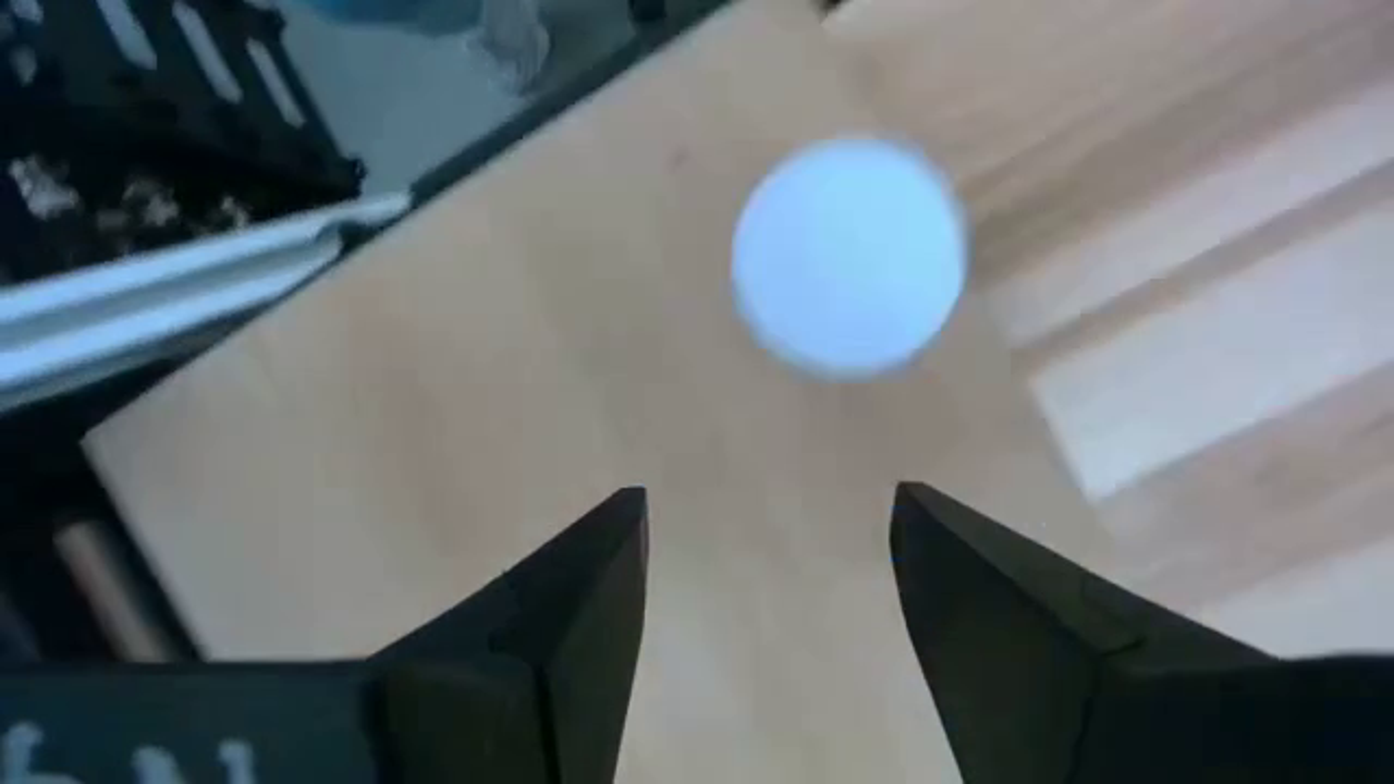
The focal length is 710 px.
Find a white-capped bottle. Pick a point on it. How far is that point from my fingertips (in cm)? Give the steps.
Where the fingertips would meet: pixel (774, 518), depth ≈ 10.9 cm
White-capped bottle: pixel (848, 260), depth ≈ 8.0 cm
Forward = object depth − fingertip depth = 8.0 − 10.9 = -2.9 cm
Right of the fingertips ≈ 0.6 cm
Down from the fingertips ≈ -3.4 cm
Distance = √(forward² + right² + down²) = √((-2.9)² + 0.6² + (-3.4)²) = 4.5 cm
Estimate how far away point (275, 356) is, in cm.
15.8
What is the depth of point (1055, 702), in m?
0.064
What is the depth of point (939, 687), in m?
0.088
